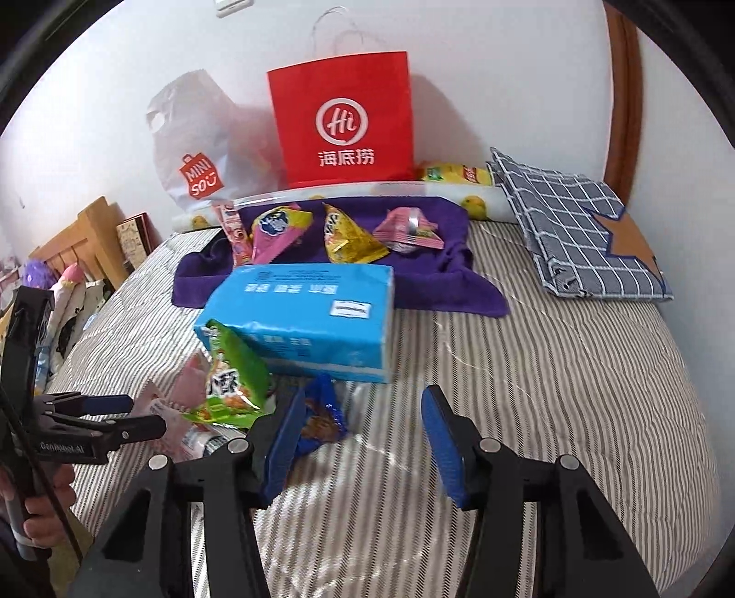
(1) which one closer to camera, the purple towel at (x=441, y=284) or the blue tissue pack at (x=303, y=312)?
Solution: The blue tissue pack
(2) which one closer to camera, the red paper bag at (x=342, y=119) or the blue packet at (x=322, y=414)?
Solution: The blue packet
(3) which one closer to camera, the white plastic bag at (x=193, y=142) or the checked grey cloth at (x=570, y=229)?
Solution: The checked grey cloth
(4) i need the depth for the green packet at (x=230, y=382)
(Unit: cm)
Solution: ~15.9 cm
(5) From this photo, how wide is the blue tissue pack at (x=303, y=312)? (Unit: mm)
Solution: ~93 mm
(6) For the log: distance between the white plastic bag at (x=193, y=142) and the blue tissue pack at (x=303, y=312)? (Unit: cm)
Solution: ~43.9 cm
